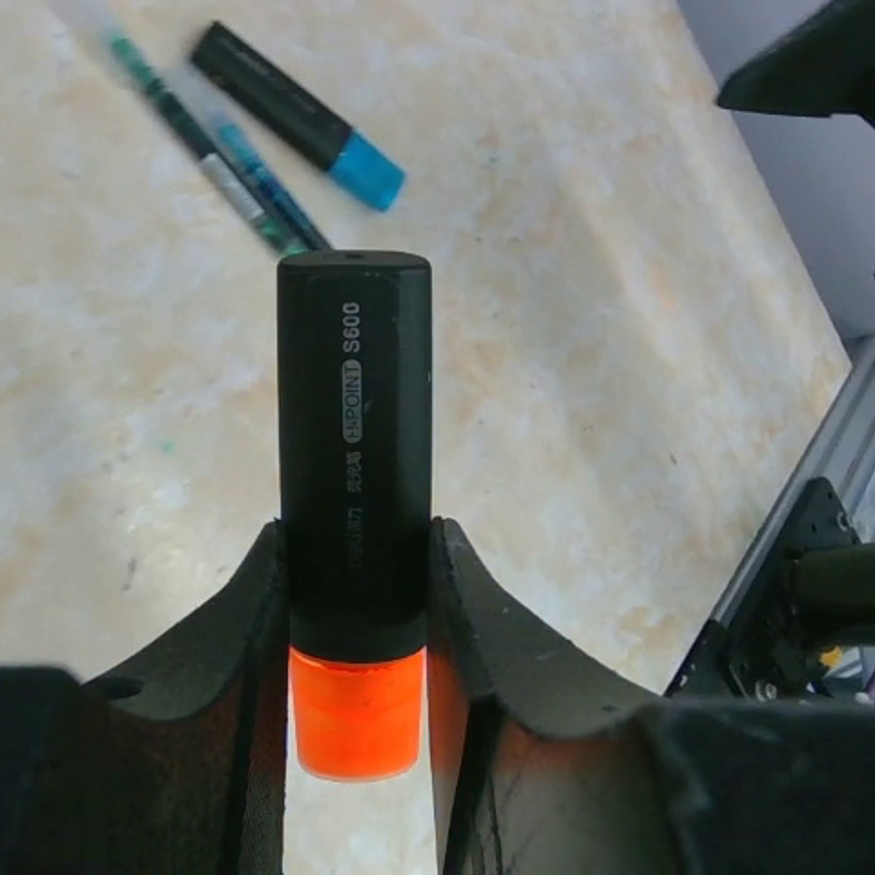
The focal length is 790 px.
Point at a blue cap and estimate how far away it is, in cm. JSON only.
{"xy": [361, 172], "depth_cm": 35.1}
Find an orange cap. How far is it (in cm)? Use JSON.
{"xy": [356, 697], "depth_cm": 14.0}
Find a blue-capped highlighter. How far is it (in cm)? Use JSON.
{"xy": [270, 95], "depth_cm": 33.1}
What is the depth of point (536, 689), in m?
0.074
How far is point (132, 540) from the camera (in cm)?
27.3
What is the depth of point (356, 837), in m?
0.301
